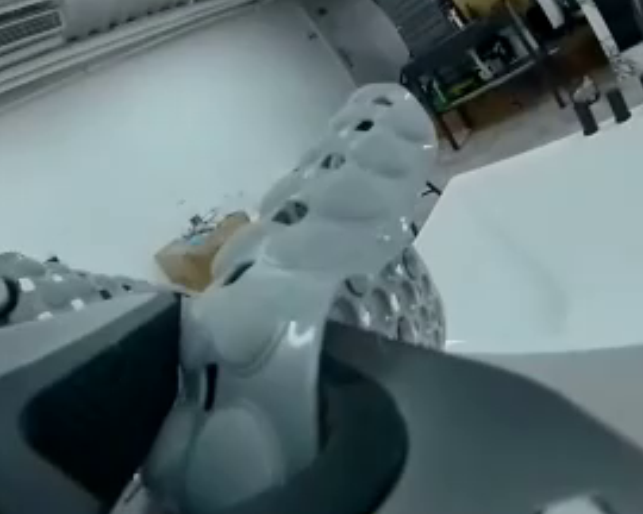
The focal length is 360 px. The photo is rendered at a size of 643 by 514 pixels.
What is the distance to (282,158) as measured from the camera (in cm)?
396.0

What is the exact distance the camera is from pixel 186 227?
10.644 feet

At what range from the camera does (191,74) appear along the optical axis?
3.25 metres

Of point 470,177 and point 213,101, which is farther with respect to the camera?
point 213,101

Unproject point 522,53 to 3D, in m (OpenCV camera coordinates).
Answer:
(1.922, -1.603, 2.883)

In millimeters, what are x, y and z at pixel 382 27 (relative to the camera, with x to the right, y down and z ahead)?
(1155, -3383, 4943)

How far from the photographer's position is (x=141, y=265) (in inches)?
117.12

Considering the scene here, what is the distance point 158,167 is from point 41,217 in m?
1.17

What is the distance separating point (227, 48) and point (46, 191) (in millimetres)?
2596

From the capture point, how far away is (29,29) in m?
1.59

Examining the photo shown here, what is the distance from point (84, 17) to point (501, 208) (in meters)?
3.44

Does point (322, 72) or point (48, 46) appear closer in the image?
point (48, 46)

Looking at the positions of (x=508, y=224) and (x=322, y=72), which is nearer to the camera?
(x=508, y=224)

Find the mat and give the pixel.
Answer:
(341, 189)

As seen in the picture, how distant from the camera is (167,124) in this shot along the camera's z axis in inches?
121.55

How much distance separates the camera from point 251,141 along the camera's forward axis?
3705mm

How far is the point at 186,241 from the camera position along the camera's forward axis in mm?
2776

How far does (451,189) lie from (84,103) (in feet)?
9.99
